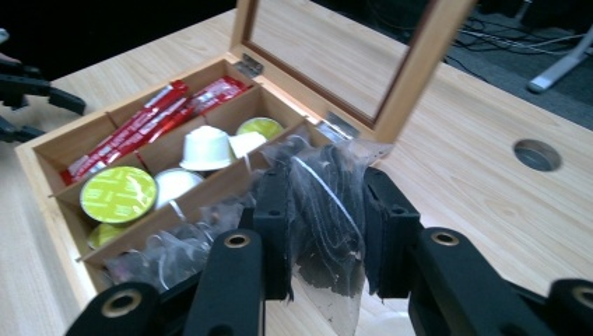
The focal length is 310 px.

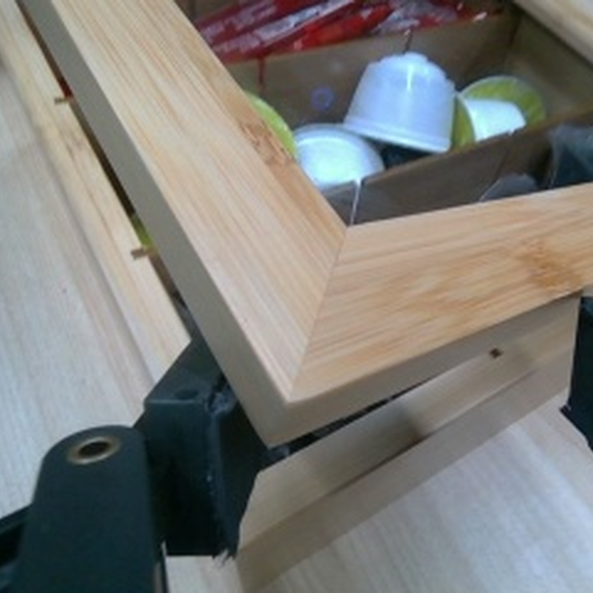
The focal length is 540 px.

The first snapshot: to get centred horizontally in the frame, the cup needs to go right.
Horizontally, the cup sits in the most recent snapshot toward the right.
